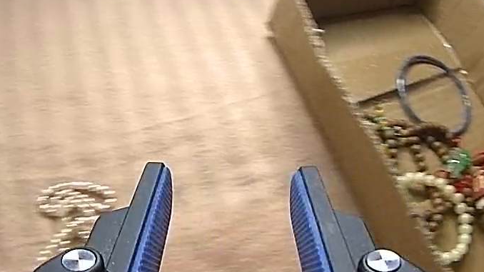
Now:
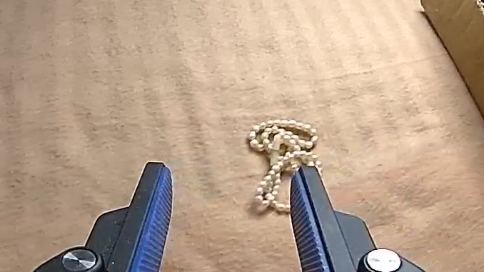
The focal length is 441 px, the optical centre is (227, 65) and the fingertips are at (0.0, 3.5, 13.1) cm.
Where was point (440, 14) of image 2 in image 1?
[284, 41]
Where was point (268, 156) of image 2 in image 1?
[58, 221]
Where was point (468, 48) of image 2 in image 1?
[310, 81]
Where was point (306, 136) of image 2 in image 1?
[101, 198]
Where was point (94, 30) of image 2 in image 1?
out of view
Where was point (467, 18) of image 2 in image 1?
[303, 47]
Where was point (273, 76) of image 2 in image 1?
[73, 131]
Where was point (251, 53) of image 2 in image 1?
[54, 108]
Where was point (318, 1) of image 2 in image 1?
[140, 40]
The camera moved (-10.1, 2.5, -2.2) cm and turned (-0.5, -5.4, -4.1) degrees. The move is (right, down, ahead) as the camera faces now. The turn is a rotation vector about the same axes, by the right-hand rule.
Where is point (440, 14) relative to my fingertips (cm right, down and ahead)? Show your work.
Match in image 1: (284, 41)
Lens distortion: too large to triangulate
Estimated depth ≈ 32.1 cm
Right of the camera ≈ 17.0 cm
Down from the camera ≈ -4.1 cm
From the fingertips = (right, down, depth) - fingertips = (17.0, -4.1, 32.1) - (0.0, 3.5, 13.1) = (17.0, -7.6, 19.0) cm
Between the fingers? no
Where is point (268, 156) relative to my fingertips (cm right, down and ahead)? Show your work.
Match in image 1: (58, 221)
Lens distortion: too large to triangulate
Estimated depth ≈ 25.1 cm
Right of the camera = (x - centre x) · depth / focal length = (268 - 227) · 25.1 / 441 = 2.3 cm
Down from the camera = (y - centre y) · depth / focal length = (156 - 65) · 25.1 / 441 = 5.2 cm
From the fingertips = (right, down, depth) - fingertips = (2.3, 5.2, 25.1) - (0.0, 3.5, 13.1) = (2.3, 1.7, 12.0) cm
Between the fingers? no
